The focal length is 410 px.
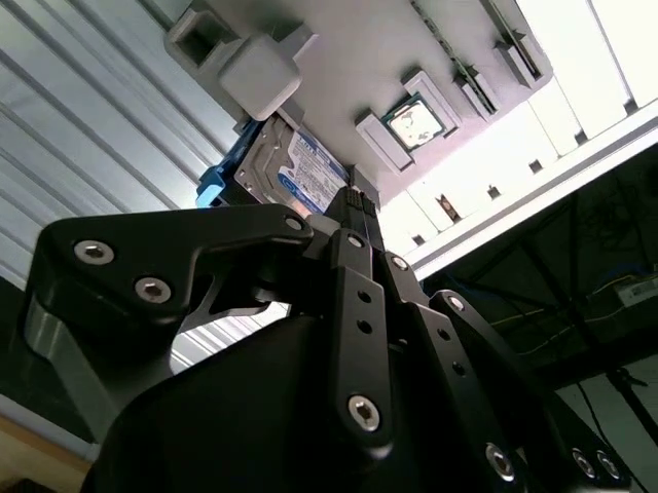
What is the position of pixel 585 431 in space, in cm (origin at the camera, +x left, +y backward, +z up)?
(-5.8, -9.1, -4.2)

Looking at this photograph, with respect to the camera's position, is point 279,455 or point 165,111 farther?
point 165,111

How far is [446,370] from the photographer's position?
0.083 meters

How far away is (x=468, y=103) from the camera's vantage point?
1.028ft

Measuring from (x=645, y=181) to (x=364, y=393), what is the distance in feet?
4.904

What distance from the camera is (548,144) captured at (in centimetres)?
33.9

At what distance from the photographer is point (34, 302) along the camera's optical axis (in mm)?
72

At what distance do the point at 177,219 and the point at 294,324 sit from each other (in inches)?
1.40

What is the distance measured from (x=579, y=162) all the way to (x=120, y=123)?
393 millimetres

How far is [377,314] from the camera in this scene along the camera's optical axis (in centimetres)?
9.1

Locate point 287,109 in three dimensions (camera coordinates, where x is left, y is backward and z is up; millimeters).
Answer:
(29, -293, 98)

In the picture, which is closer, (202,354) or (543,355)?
(202,354)

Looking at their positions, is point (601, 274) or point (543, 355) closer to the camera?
point (601, 274)

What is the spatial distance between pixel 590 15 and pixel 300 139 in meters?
0.225

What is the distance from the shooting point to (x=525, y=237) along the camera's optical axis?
1275 millimetres

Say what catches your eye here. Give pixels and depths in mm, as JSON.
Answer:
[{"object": "disk", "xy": [292, 171], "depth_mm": 252}, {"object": "CPU chip", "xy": [415, 123], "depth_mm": 317}]

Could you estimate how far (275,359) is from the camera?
0.250ft

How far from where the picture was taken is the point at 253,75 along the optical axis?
18.1cm
